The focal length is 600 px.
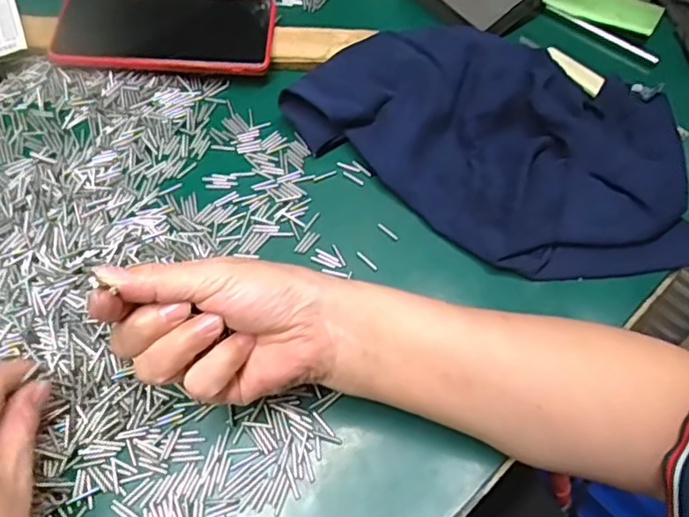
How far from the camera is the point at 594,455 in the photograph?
30.4 centimetres

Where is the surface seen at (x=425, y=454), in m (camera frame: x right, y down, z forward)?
(0.046, 0.109, 0.341)

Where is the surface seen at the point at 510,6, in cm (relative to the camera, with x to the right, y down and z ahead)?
(13.4, -20.4, 46.8)

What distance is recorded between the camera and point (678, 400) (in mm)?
300

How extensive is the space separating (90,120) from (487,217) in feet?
0.972

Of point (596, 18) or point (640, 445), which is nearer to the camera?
point (640, 445)

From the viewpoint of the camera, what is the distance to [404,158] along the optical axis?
1.388 feet

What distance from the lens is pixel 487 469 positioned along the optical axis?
0.333m

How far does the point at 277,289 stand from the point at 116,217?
17.1 cm

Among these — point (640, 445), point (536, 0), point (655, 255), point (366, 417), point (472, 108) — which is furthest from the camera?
point (536, 0)

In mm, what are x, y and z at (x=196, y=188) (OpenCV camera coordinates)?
(-103, -49, 414)

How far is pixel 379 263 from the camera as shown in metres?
0.392

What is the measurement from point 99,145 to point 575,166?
0.335 meters

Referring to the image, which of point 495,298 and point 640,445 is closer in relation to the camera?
point 640,445

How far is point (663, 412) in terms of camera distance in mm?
298

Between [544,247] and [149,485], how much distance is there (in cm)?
27.4

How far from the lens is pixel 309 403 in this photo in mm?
349

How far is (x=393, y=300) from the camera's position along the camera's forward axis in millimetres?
310

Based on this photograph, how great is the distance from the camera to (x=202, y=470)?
33.2cm

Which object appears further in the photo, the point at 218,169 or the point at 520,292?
the point at 218,169

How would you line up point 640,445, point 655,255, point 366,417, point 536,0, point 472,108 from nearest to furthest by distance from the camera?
point 640,445 → point 366,417 → point 655,255 → point 472,108 → point 536,0

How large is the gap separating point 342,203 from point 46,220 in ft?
0.644

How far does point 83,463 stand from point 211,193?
18.4 cm
